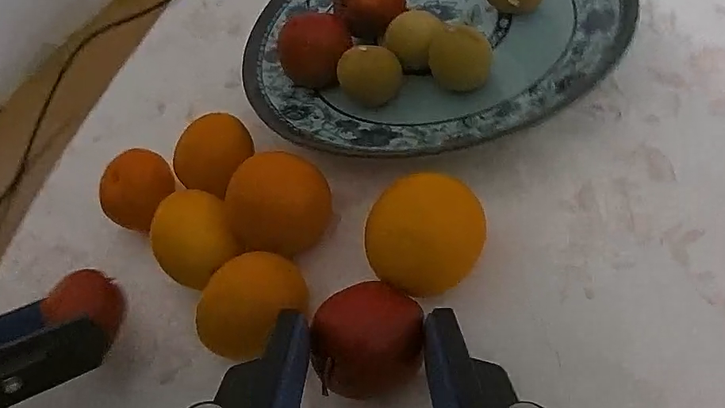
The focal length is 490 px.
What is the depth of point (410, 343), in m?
0.118
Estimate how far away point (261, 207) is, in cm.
15.3
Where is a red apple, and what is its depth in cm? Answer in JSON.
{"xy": [366, 0], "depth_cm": 19.2}
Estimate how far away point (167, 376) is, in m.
0.163
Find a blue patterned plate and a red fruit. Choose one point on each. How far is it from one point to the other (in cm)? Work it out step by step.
Blue patterned plate: at (550, 53), depth: about 17.6 cm
Red fruit: at (366, 332), depth: about 11.7 cm
Offset across the image: about 11.5 cm
Depth offset = 17.6 - 11.7 = 5.9 cm
Straight-line distance = sqrt(offset across the image^2 + depth offset^2) = sqrt(11.5^2 + 5.9^2) = 12.9 cm
